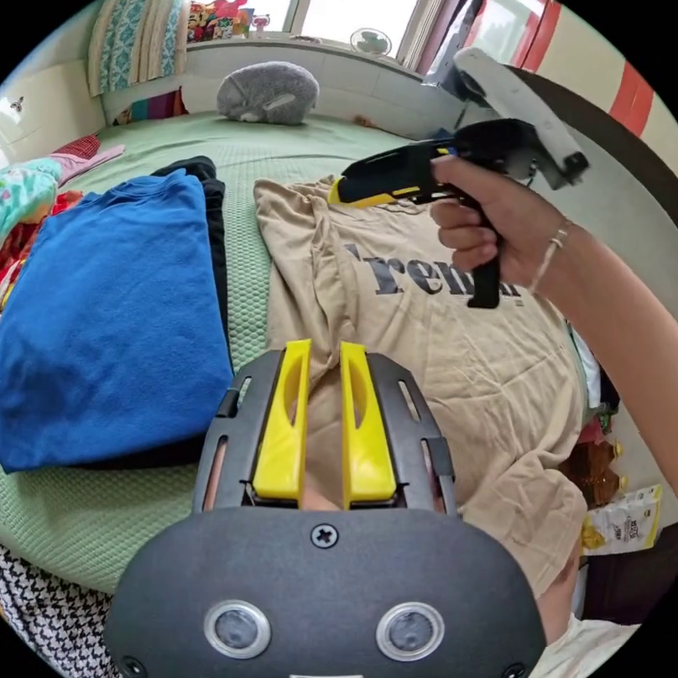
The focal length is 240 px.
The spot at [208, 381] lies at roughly 15.7 cm from the camera.
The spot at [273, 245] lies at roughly 28.3 cm from the camera.
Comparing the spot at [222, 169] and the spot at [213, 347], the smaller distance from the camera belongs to the spot at [213, 347].
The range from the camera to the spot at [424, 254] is 37.2 cm.
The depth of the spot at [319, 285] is 26.4 cm.
